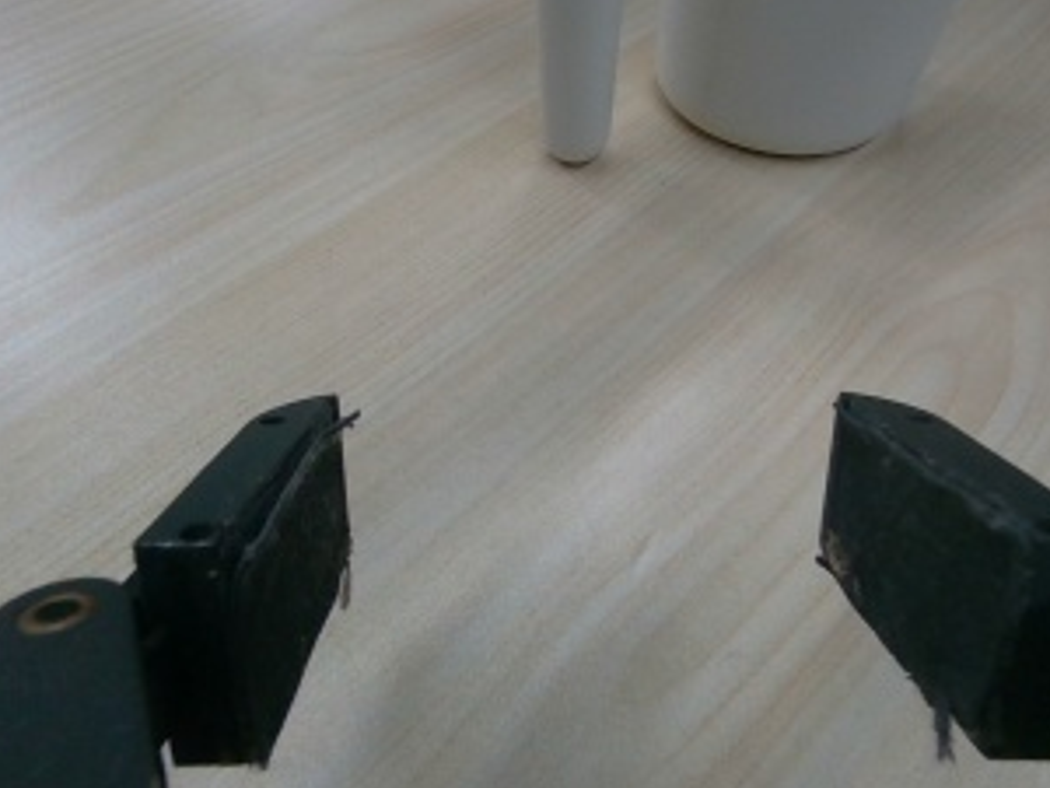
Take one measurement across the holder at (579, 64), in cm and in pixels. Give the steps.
Real size ≈ 1.7 cm
Opposite edges: (544, 68), (614, 68)
Apparent size = 614 - 544 = 70 px
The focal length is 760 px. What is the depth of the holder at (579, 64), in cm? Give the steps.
Distance = focal length × real size / apparent size = 760 × 1.7 / 70 = 18.5 cm
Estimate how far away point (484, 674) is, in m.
0.122
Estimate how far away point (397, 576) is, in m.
0.132
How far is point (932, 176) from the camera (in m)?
0.197
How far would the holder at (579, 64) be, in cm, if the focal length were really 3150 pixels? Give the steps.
Distance = focal length × real size / apparent size = 3150 × 1.7 / 70 = 76.5 cm
